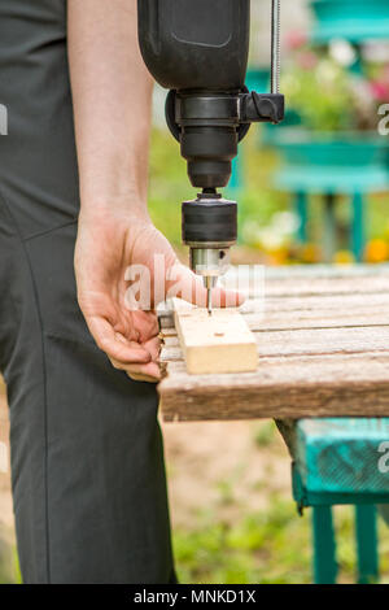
Need to know if the drill chuck is further from the camera than pixel (17,327).

no

Estimate the camera's range to the small wooden block located at (214,340). (Unit: metres)

0.845

Estimate the real-world distance between the drill chuck located at (209,234) and the small wooden block located at (214,340). (Unit: metres)

0.073

What is the distance between pixel (39,316) and pixel (22,12), measured point to point? (Unit: metres)

0.231

